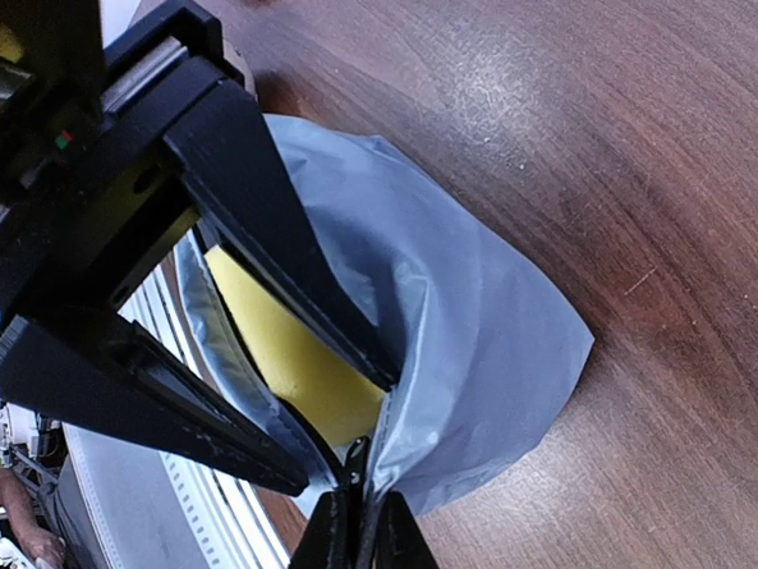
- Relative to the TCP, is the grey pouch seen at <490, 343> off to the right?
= yes
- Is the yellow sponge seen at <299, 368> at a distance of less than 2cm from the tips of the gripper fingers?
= no
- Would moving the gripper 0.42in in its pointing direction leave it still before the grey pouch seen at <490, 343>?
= yes
